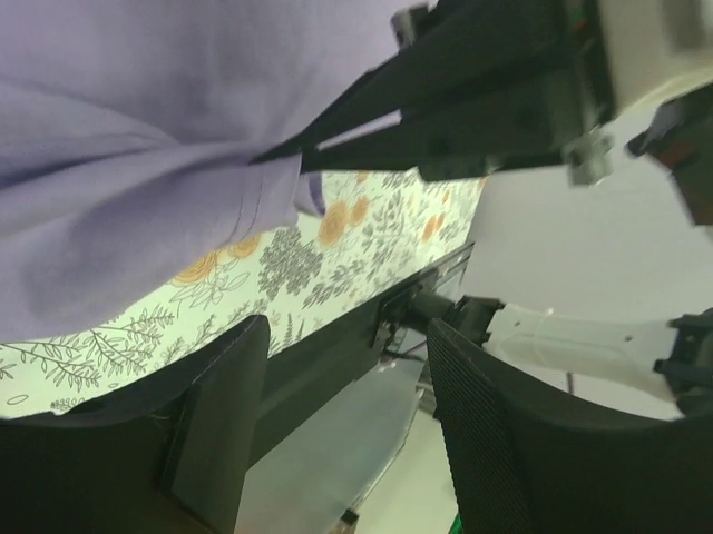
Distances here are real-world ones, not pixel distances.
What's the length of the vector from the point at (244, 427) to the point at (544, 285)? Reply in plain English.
The point at (244, 427) and the point at (544, 285) are 804 millimeters apart.
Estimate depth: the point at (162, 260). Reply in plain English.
By my estimate, the point at (162, 260) is 180 millimeters from the camera.
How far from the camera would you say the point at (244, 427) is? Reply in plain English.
Measured from the camera, the point at (244, 427) is 116 millimeters away.
